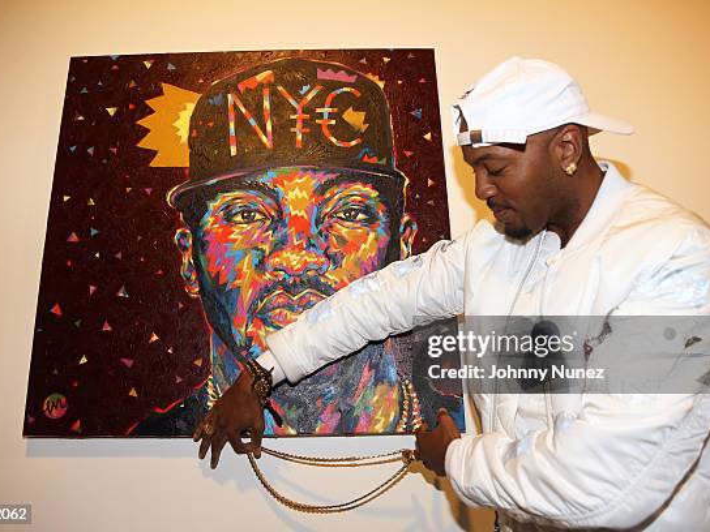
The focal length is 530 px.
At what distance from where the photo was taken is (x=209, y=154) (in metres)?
1.43

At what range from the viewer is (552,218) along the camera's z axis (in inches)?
40.5

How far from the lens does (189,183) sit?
4.64 feet

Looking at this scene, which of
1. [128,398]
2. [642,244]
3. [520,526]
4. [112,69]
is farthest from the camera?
[112,69]

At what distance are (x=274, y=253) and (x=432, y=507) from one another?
0.74 m

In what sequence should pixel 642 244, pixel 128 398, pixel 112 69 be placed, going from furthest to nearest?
pixel 112 69
pixel 128 398
pixel 642 244

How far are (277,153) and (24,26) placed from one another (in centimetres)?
97

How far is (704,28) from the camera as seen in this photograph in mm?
1684

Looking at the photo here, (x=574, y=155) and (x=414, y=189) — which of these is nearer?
(x=574, y=155)

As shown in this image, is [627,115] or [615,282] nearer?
[615,282]

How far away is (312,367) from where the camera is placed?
1245mm

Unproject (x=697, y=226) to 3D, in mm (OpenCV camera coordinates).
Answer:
(542, -63, 849)

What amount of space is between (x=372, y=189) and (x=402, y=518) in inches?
32.6

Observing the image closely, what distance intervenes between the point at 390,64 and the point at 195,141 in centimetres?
60

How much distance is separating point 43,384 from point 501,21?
166 cm

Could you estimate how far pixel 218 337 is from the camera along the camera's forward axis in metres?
1.32

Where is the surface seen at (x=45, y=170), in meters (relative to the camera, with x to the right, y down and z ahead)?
(-0.89, -0.27, 1.48)

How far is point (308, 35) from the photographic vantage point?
5.24ft

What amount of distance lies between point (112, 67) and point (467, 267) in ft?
3.92

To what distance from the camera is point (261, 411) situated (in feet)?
4.05

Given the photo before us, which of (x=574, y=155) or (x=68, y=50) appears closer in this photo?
(x=574, y=155)

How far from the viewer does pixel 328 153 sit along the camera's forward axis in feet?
4.70

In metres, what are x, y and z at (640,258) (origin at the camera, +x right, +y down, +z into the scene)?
(0.45, -0.01, 0.84)
